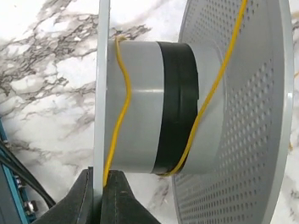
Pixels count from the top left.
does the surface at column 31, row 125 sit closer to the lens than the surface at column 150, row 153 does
no

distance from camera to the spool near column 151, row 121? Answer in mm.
Approximately 173 mm.

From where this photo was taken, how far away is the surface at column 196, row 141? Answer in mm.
Roughly 176 mm from the viewpoint.

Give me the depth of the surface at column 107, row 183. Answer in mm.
About 119 mm.

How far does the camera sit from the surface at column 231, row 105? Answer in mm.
It's 162 mm away.

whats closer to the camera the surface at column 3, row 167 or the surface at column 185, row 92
The surface at column 185, row 92, I think.

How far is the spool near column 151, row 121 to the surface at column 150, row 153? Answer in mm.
Estimated: 18 mm.

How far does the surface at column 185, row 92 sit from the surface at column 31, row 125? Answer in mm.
My estimate is 261 mm.

